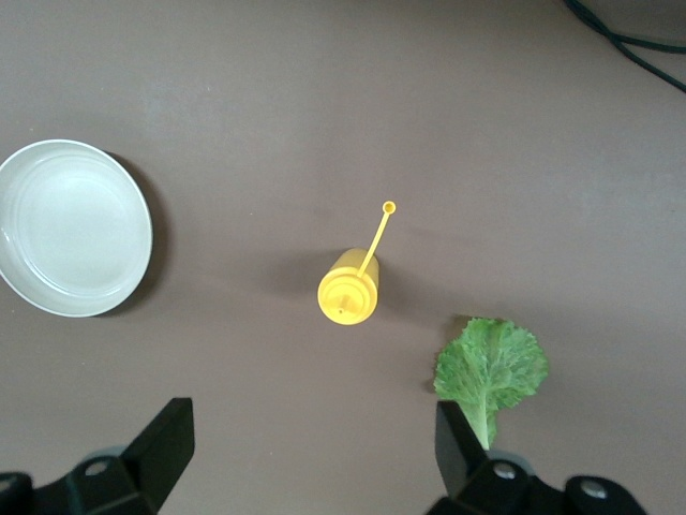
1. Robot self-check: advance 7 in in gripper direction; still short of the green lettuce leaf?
yes
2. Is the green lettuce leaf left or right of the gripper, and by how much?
6.9 in right
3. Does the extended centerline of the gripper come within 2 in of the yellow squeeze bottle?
yes
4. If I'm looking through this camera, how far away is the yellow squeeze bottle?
12.4 in
